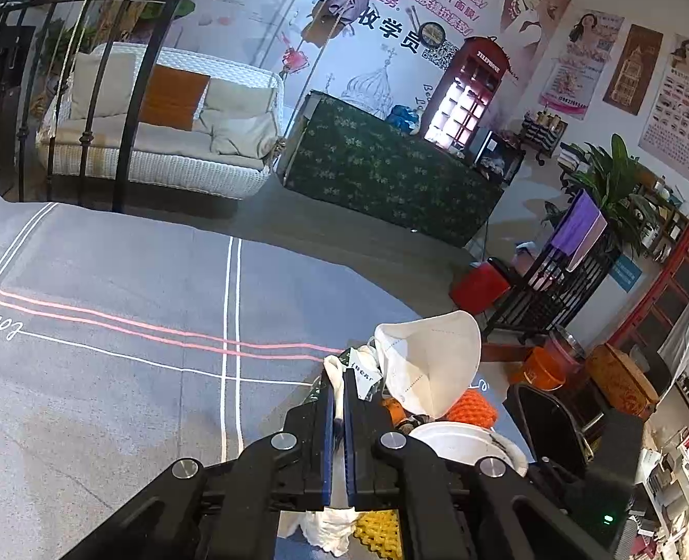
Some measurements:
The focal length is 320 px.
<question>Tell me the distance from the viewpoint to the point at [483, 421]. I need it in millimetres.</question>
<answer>267mm or so.</answer>
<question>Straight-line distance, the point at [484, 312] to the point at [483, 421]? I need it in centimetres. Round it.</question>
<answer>About 159cm apart.</answer>
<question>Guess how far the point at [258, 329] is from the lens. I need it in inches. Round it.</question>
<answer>It's roughly 13in from the lens.</answer>
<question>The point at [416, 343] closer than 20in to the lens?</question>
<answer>yep</answer>
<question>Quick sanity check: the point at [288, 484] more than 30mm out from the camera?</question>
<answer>yep</answer>
